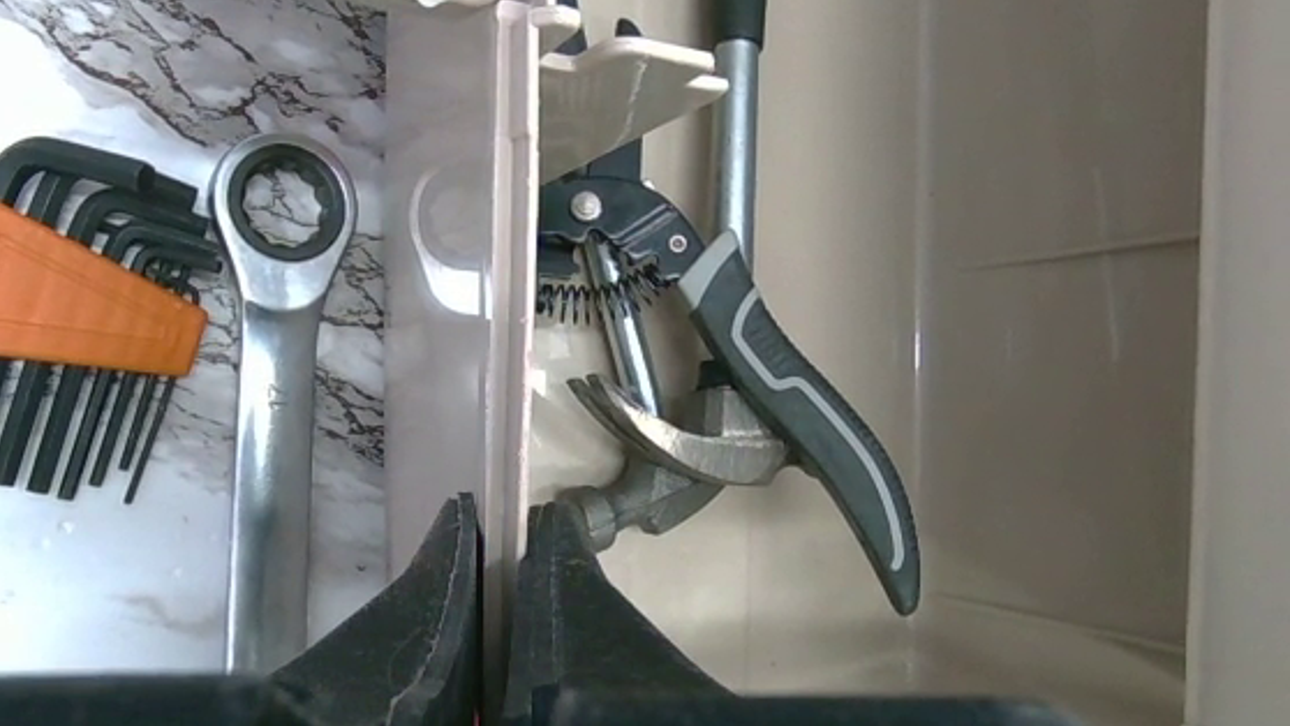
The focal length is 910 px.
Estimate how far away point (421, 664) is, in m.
0.08
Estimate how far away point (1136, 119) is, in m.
0.23
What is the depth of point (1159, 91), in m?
0.23
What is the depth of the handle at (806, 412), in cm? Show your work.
Actual size ≈ 9.3 cm
Edges: (698, 260), (919, 571)
Apparent size = √((919 − 698)² + (571 − 260)²) = 382 px
Distance from the camera = focal length × actual size / apparent size = 910 × 9.3 / 382 = 22.2 cm
